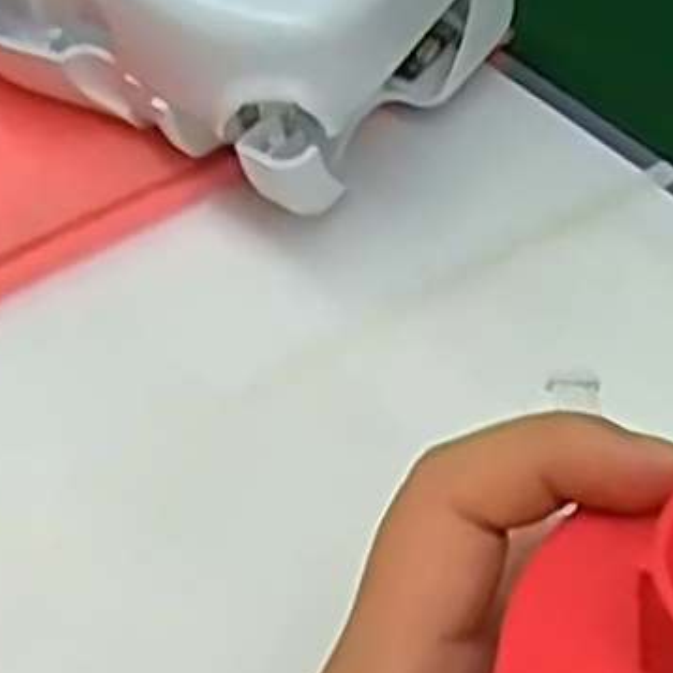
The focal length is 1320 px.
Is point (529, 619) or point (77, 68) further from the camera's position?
point (77, 68)

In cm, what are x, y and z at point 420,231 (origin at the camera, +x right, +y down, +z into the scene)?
(2.9, -3.6, 45.2)

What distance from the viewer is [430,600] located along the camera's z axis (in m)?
0.201

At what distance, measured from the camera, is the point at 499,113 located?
0.480 meters

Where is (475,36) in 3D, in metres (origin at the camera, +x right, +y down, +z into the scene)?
(0.050, -0.107, 0.468)

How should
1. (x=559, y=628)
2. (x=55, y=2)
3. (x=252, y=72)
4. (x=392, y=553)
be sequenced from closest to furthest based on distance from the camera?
(x=559, y=628) → (x=392, y=553) → (x=252, y=72) → (x=55, y=2)

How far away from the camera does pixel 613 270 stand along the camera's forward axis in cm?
44.5

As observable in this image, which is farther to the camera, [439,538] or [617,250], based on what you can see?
[617,250]

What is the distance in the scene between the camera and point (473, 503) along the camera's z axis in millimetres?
203

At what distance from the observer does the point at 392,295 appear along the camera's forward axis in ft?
1.436

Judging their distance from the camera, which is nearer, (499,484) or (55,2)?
(499,484)

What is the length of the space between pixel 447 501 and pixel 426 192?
0.269 meters

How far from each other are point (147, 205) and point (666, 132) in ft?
2.341

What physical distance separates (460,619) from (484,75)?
32.2 centimetres

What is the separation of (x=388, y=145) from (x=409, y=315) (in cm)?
7.3

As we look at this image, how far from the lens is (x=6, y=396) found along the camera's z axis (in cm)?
40.2

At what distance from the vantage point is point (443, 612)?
7.91 inches

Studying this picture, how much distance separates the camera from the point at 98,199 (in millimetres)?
456

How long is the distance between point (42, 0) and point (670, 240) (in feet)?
0.759

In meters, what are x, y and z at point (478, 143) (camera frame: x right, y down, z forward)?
(0.051, -0.070, 0.473)

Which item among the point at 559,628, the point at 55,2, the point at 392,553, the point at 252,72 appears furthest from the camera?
the point at 55,2

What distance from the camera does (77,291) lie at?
42.9 centimetres

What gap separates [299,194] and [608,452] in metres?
0.240
